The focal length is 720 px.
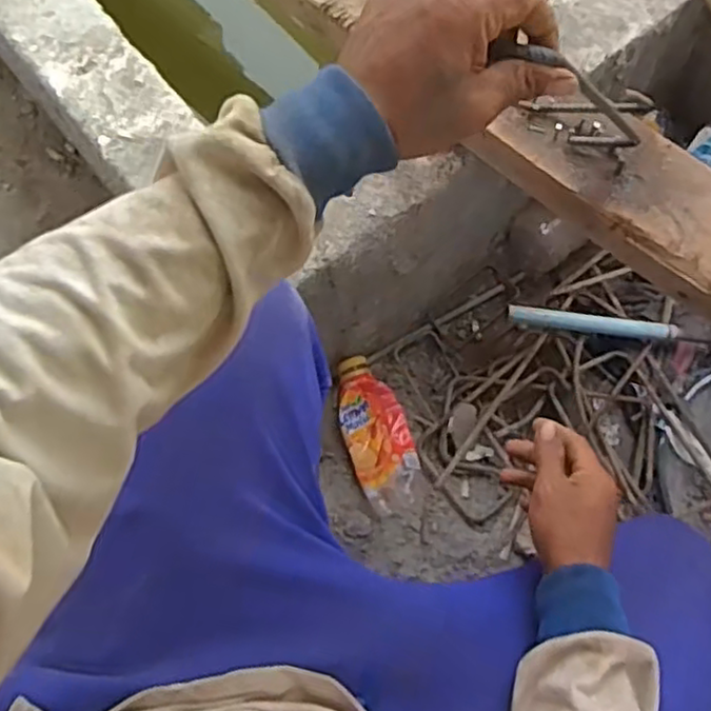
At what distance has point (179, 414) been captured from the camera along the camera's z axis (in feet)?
1.684

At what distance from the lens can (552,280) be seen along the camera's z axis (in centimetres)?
97.2

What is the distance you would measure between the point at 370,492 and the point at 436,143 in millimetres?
552

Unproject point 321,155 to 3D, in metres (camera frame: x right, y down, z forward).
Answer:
(-0.016, -0.099, 0.351)

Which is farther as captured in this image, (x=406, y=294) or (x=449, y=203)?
(x=406, y=294)

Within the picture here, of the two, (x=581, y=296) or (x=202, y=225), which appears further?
(x=581, y=296)

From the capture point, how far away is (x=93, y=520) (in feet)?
1.277

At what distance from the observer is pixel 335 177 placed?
36.5cm

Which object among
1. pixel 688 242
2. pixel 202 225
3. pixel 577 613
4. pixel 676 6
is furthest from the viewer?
pixel 676 6

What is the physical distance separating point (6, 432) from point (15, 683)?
0.246 meters

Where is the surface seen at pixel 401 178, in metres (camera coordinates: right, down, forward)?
(0.047, -0.176, 0.698)

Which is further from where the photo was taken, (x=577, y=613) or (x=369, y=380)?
(x=369, y=380)

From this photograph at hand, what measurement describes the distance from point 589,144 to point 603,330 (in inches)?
12.62

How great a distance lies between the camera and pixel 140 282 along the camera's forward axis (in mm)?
337

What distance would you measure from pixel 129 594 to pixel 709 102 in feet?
2.964

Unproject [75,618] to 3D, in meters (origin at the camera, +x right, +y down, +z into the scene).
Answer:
(-0.180, 0.169, 0.502)

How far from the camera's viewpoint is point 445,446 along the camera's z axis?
87.7cm

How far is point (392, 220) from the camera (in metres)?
0.701

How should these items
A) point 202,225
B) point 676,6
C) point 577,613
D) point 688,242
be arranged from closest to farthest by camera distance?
1. point 202,225
2. point 577,613
3. point 688,242
4. point 676,6

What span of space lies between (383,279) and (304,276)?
0.152 metres

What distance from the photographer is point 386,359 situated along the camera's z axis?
3.073 ft

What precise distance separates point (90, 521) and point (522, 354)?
24.30 inches

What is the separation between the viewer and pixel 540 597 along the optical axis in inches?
21.56
